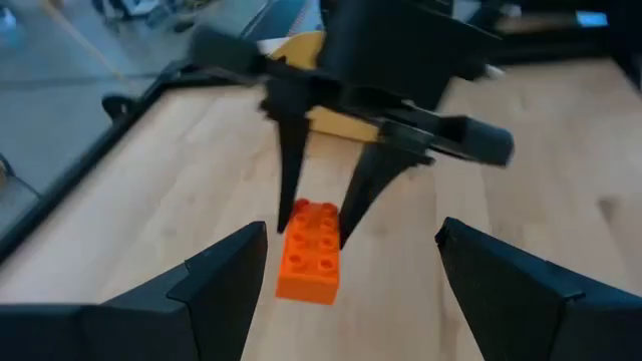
the orange brick at (308, 272) est. width: 0.03 m
depth to the orange brick at (308, 272): 0.17 m
